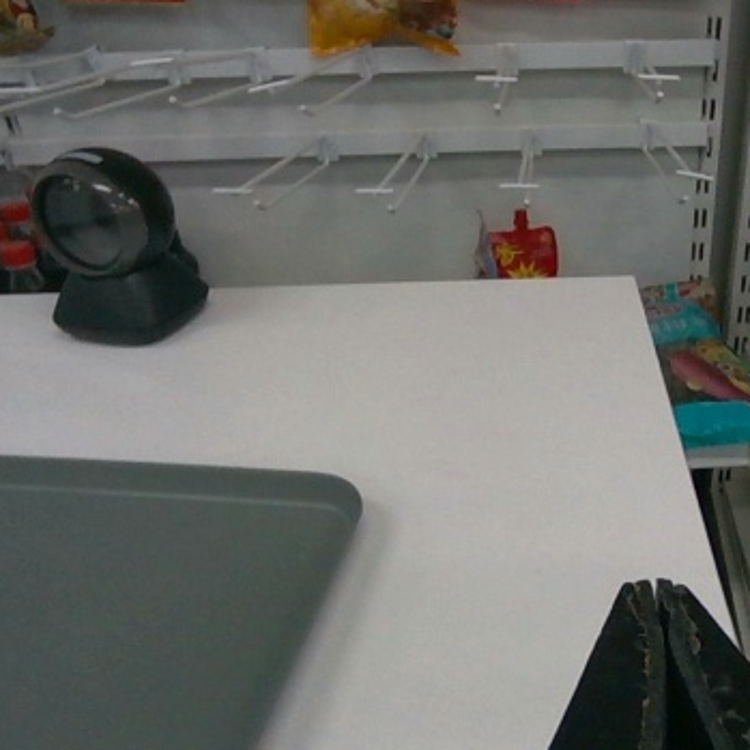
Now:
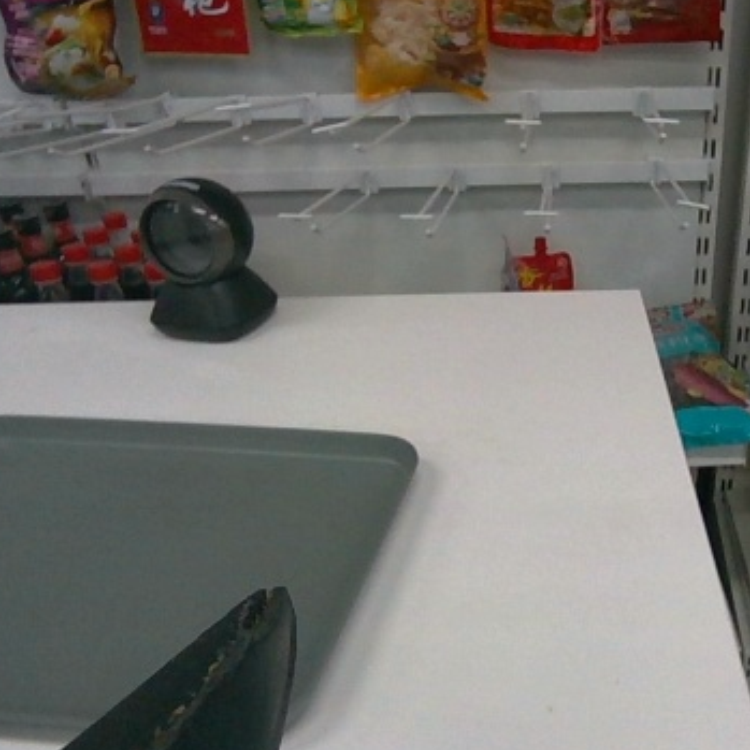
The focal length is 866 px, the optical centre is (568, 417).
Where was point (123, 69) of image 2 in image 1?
[39, 19]
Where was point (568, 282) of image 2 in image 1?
[552, 260]
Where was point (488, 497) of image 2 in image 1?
[450, 555]
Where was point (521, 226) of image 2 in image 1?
[498, 199]
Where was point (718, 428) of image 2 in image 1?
[721, 426]
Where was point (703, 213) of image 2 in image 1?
[701, 183]
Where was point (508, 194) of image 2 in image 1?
[484, 161]
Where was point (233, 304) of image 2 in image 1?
[151, 299]
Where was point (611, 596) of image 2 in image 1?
hidden
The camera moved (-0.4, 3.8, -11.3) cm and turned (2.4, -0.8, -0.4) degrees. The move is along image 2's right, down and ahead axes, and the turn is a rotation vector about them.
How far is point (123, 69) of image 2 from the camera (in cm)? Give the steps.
Match in image 1: (39, 19)
Lens distortion: small
Without the rotation = (39, 19) rotated by (-2.4, 0.8, 0.4) degrees = (67, 62)
Disparity in x = 67 - 123 = -56 px
Pixels from centre = 67 - 568 = -501 px
Depth = (focal length * move right - pixels from centre * move ahead) / disparity = (866 * (-0.4) - (-501) * (-11.3)) / (-56) = (-346.4 - 5661.3) / (-56) = -6007.7 / (-56) = 107.3 cm
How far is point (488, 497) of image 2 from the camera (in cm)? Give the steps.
Match in image 1: (450, 555)
Lens distortion: small
Without the rotation = (450, 555) rotated by (-2.4, 0.8, 0.4) degrees = (460, 591)
Disparity in y = 591 - 497 = 94 px
Pixels from centre = 591 - 417 = 174 px
Depth = (focal length * move down - pixels from centre * move ahead) / disparity = (866 * 3.8 - 174 * (-11.3)) / 94 = (3290.8 - (-1966.2)) / 94 = 5257 / 94 = 55.9 cm
